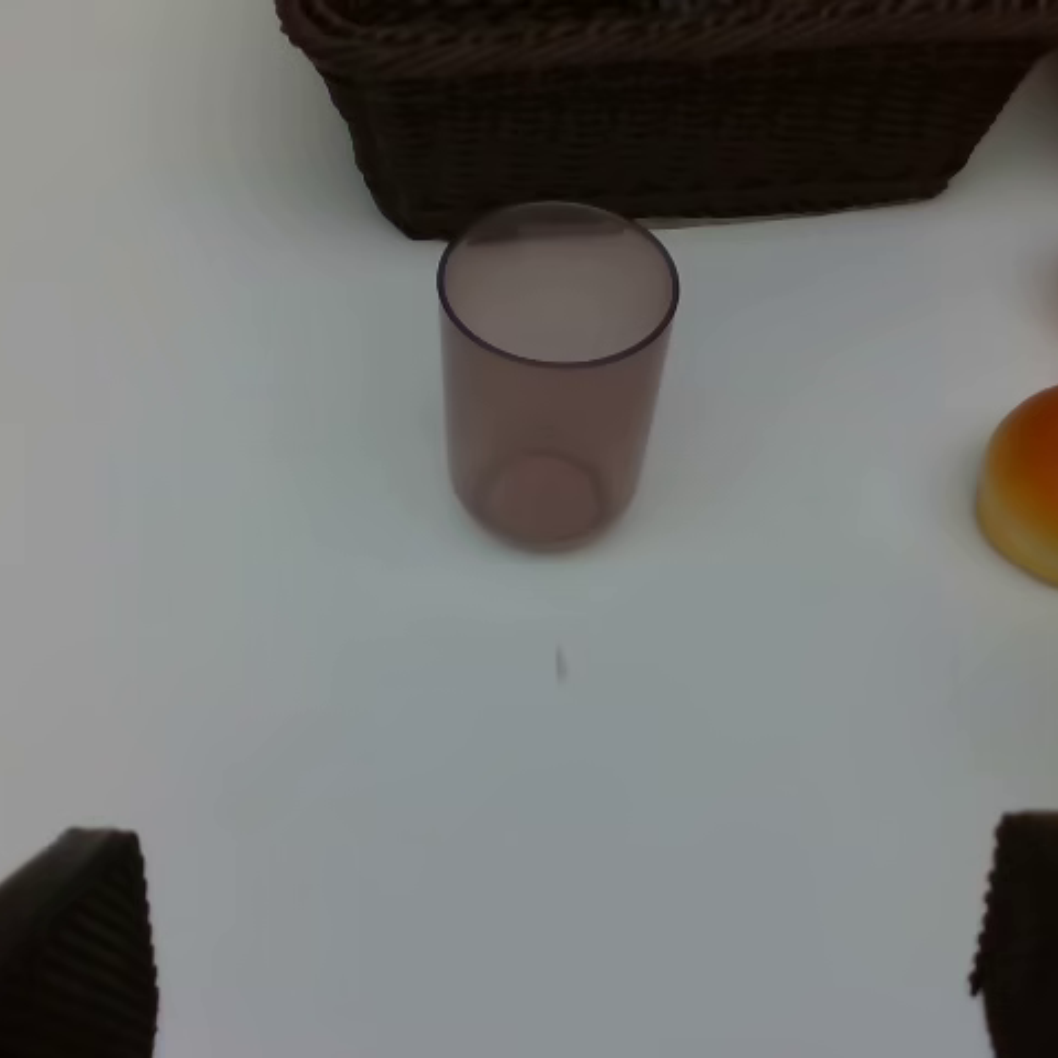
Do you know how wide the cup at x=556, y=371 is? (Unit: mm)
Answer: 64
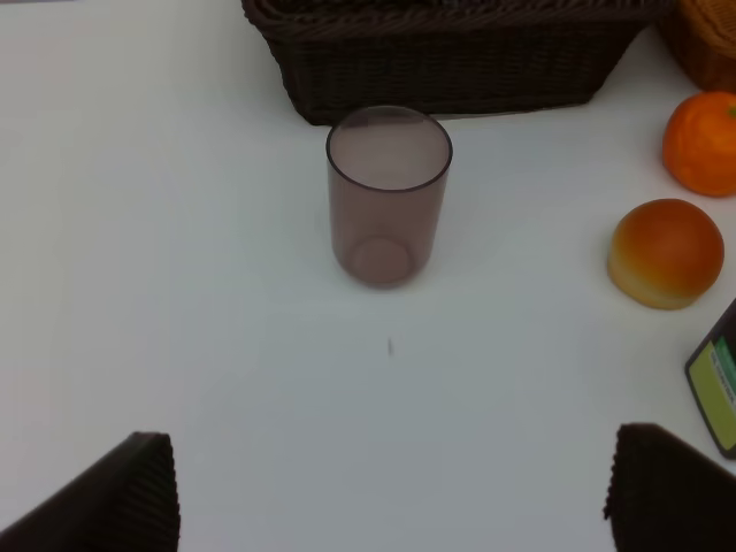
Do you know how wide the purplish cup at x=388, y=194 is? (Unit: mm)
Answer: 62
